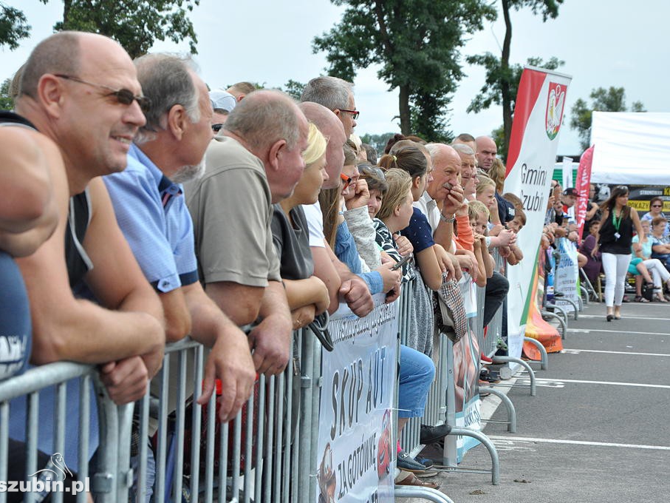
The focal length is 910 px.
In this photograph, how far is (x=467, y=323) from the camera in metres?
6.19

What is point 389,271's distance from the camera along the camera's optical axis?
13.8ft

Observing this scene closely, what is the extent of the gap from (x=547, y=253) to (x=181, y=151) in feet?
35.5

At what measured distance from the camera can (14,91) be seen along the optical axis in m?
3.25

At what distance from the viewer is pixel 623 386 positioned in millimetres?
9009

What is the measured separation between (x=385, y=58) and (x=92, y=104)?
37.1 m

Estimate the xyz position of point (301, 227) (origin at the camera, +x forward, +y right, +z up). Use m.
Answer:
(3.59, -0.13, 0.10)

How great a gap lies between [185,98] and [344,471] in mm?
1695

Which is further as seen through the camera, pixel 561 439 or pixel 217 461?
pixel 561 439

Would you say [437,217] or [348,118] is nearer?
[348,118]

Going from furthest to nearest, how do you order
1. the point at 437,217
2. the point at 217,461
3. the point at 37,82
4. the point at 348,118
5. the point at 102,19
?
the point at 102,19 > the point at 437,217 > the point at 348,118 > the point at 217,461 > the point at 37,82

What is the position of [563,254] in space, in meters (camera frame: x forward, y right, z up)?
(14.61, 3.70, -0.05)

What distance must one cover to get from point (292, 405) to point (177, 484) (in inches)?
34.1

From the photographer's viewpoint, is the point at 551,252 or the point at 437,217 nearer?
the point at 437,217

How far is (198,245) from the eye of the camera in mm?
2873

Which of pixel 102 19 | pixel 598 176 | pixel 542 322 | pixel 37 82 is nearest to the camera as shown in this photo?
pixel 37 82

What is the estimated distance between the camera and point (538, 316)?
1106cm

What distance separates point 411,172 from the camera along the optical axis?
5746 mm

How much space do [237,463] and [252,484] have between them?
296 mm

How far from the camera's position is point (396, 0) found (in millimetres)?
38512

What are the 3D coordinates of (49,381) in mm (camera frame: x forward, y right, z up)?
(1794, -563, -256)

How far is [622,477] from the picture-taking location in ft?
18.8

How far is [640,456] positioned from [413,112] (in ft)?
112
